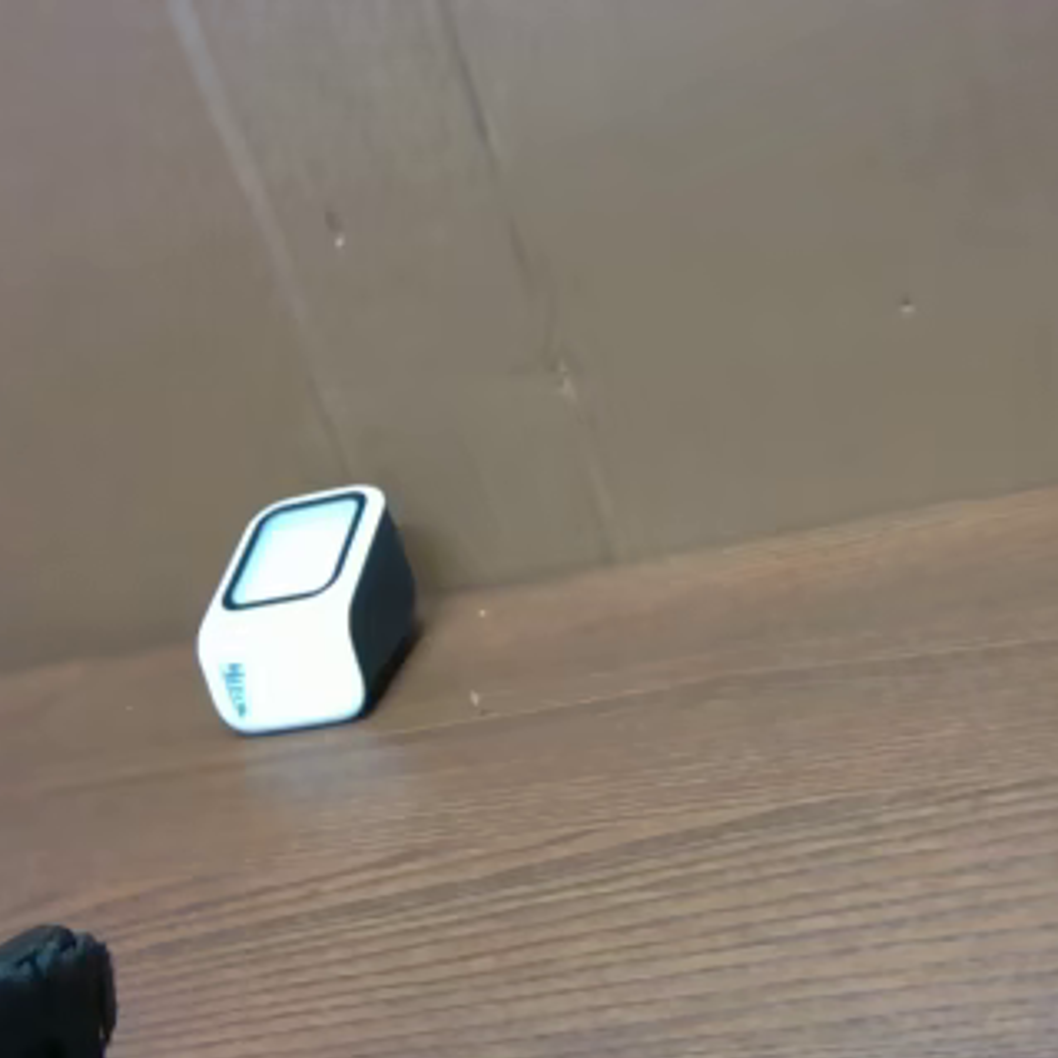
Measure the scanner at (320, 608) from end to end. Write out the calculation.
Physical size: about 11.8 cm
Opposite edges: (200, 633), (415, 590)
Apparent size = sqrt((415 - 200)^2 + (633 - 590)^2) = 219 px
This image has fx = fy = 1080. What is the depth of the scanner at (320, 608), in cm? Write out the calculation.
Distance = focal length * physical size / apparent size = 1080 * 11.8 / 219 = 58.2 cm
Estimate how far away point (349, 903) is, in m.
0.426
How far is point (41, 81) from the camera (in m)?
0.591
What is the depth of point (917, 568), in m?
0.565
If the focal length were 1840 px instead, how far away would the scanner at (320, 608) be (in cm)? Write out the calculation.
Distance = focal length * physical size / apparent size = 1840 * 11.8 / 219 = 99.1 cm
